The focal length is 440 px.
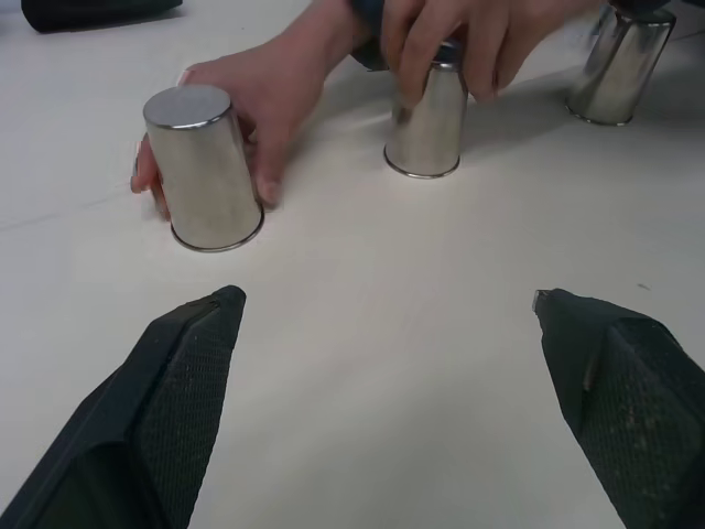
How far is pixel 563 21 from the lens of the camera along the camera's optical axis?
0.249 metres

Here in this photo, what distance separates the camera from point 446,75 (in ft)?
0.858

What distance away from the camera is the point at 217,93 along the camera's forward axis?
22.3cm

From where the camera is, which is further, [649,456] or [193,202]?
[193,202]

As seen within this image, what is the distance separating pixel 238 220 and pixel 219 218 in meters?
0.011

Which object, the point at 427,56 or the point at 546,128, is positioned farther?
the point at 546,128

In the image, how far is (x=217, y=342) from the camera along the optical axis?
8.6 cm

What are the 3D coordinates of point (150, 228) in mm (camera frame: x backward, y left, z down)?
(-259, 121, -22)

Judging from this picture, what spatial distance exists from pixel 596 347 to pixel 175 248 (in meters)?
0.228

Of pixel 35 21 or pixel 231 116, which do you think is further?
pixel 35 21

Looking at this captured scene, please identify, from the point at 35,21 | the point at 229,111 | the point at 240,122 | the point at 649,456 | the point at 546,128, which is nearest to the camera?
the point at 649,456

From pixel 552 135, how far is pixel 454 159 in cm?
9.8

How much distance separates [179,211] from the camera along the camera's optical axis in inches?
9.27

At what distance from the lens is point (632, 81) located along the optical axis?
1.132ft

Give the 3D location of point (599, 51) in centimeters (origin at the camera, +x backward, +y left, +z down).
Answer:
(-33.6, -19.4, -16.8)

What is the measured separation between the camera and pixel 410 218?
0.274 meters

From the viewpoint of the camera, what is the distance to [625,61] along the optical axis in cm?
33.5

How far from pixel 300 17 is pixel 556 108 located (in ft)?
0.758

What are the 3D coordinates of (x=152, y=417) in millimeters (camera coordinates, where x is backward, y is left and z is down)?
(-61, 28, 21)

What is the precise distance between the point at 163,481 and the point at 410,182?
0.259m

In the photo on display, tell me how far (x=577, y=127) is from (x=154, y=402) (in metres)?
0.384

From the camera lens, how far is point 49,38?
431 mm

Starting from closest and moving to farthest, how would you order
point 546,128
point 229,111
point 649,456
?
point 649,456, point 229,111, point 546,128
